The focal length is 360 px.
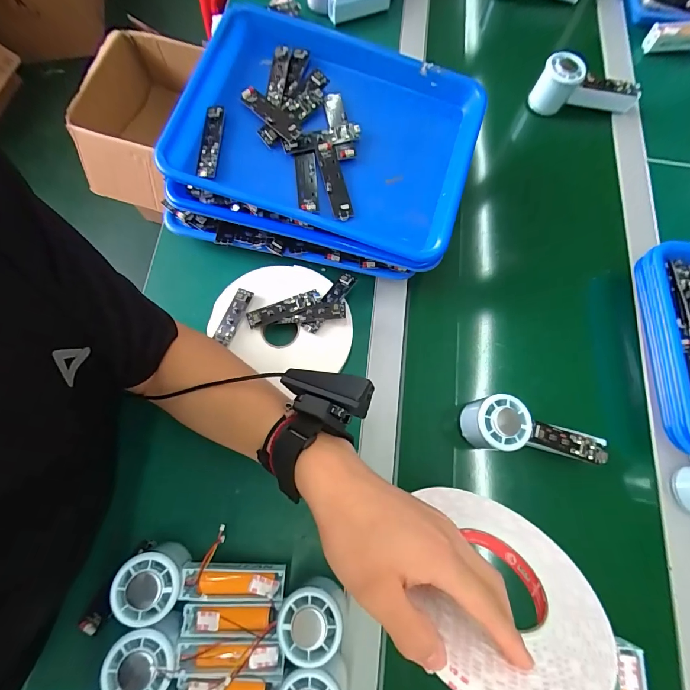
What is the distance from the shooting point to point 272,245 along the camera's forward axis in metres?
0.439

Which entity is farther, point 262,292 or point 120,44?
point 120,44

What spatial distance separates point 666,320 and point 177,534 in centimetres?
61.7

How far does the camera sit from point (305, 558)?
389 millimetres

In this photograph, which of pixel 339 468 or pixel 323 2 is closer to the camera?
pixel 339 468

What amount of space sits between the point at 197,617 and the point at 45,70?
191.9cm

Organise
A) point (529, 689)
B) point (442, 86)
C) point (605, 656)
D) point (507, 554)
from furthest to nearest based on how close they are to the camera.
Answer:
point (442, 86) → point (507, 554) → point (605, 656) → point (529, 689)

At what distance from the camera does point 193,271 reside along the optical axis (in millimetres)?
496

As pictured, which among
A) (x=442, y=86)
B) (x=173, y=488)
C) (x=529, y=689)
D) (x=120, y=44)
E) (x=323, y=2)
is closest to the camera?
(x=529, y=689)

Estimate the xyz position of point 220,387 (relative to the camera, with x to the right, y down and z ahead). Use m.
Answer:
(-0.109, 0.037, 0.316)

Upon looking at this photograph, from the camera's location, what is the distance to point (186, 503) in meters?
0.395

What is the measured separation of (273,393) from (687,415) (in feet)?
1.496

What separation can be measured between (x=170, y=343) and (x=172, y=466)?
14.7 cm

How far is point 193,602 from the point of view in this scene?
349 mm

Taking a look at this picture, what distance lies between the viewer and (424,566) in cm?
20.8

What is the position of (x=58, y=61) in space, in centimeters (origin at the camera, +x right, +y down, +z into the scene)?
(-106.8, -105.7, 133.9)

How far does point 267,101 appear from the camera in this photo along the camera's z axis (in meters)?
0.418

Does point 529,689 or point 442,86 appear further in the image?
point 442,86

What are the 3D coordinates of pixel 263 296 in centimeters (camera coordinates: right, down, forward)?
(-10.0, -6.0, 44.3)

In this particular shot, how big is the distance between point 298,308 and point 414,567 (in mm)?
304

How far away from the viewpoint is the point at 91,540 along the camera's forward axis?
0.328 meters

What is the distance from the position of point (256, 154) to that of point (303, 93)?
0.295ft

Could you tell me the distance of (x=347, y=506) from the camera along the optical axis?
0.761 feet
